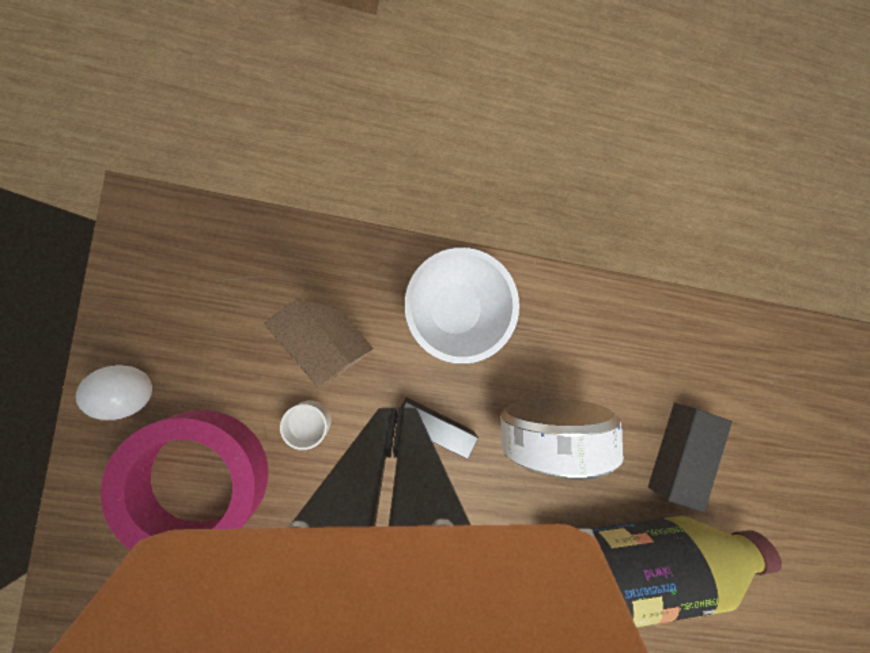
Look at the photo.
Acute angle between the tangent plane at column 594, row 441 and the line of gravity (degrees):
85°
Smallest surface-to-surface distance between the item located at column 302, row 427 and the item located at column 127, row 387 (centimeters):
10.0 cm
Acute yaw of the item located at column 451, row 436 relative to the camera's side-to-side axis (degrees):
28°
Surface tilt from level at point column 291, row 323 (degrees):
0°
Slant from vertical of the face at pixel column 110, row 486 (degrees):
90°
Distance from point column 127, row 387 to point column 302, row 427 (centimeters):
12.4 cm
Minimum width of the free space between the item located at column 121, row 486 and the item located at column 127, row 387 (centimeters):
1.4 cm
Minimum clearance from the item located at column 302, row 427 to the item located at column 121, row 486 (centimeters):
2.6 cm
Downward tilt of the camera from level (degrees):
85°
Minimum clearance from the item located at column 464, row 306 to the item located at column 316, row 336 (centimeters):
3.5 cm
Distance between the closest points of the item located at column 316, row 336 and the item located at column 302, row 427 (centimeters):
4.3 cm
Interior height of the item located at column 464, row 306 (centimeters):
3.4 cm
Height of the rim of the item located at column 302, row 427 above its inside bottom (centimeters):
1.3 cm
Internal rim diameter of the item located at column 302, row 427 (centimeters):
3.3 cm
